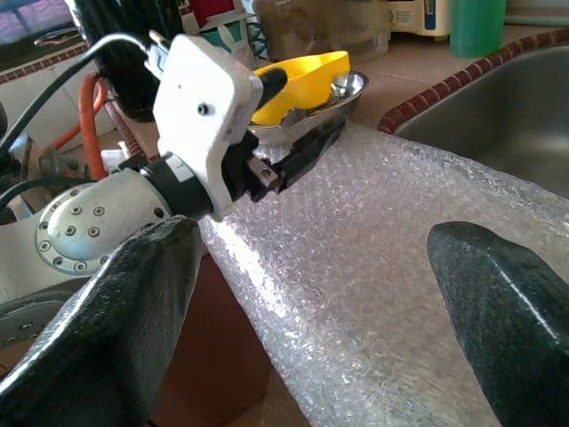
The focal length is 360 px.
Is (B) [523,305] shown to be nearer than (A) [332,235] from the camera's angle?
Yes

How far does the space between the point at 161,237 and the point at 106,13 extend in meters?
0.560

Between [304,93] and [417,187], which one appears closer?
[417,187]

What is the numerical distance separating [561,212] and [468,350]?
168 millimetres

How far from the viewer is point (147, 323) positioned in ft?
0.214

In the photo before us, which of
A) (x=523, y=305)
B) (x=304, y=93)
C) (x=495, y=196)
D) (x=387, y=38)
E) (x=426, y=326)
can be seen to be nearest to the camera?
(x=523, y=305)

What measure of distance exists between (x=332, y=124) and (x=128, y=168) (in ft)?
0.444

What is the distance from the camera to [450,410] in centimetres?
14.8

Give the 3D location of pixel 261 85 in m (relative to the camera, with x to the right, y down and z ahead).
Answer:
(-0.011, -0.061, 0.177)

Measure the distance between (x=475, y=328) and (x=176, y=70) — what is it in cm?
16.8

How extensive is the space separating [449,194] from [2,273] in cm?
26.0

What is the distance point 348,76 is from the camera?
1.195 feet

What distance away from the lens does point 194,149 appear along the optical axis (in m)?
0.193

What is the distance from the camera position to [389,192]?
10.21 inches

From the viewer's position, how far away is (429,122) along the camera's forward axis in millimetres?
410

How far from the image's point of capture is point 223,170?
209mm

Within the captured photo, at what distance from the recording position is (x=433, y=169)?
0.857 feet

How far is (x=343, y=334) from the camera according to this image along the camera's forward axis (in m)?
0.190

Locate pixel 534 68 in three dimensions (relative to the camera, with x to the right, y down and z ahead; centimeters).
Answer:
(31.4, -17.6, 44.4)

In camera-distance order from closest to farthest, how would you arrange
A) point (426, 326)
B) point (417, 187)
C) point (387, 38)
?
point (426, 326), point (417, 187), point (387, 38)

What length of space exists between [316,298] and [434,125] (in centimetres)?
29.8

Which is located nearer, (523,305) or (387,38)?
(523,305)

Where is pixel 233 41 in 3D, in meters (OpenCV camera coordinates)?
(-0.078, -0.259, 0.549)
